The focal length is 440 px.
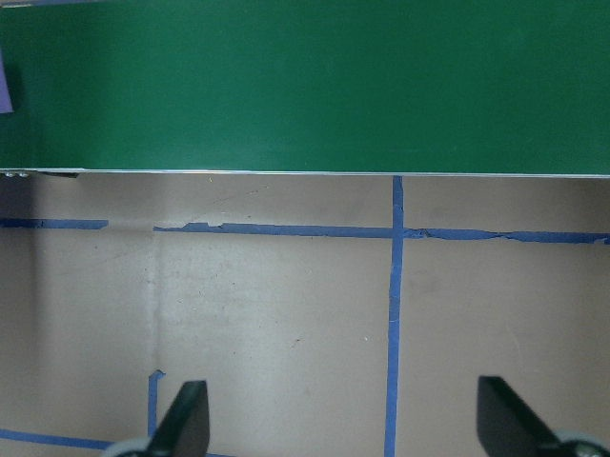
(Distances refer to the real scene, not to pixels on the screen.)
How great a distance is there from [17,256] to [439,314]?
45.7 cm

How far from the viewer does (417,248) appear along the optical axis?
0.424m

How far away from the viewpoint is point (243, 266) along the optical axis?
0.451 metres

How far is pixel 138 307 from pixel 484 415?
407 mm

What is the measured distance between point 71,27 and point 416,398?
470 mm

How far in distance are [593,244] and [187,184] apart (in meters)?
0.395

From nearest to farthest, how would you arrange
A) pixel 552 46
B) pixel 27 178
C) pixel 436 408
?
pixel 552 46
pixel 436 408
pixel 27 178

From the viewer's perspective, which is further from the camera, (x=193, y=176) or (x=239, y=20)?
(x=193, y=176)

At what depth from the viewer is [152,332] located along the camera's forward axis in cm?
46.7

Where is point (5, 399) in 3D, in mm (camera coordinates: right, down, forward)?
(-344, 195, 496)

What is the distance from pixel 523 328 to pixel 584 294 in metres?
0.063

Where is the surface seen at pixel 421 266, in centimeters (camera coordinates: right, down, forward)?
(10.9, 3.7, 42.4)

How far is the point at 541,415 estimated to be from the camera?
41.3 cm

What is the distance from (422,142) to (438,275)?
14.1 centimetres

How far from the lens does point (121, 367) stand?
0.474 meters

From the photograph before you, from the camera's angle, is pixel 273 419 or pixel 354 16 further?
pixel 273 419

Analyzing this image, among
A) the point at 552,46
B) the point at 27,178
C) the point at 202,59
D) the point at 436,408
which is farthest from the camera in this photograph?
the point at 27,178

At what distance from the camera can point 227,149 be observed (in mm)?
370

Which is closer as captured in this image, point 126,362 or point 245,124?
point 245,124

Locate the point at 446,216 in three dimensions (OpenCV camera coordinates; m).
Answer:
(0.131, -0.011, 0.420)

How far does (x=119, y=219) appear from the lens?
0.469 metres

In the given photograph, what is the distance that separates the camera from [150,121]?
1.247ft

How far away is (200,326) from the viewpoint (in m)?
0.459
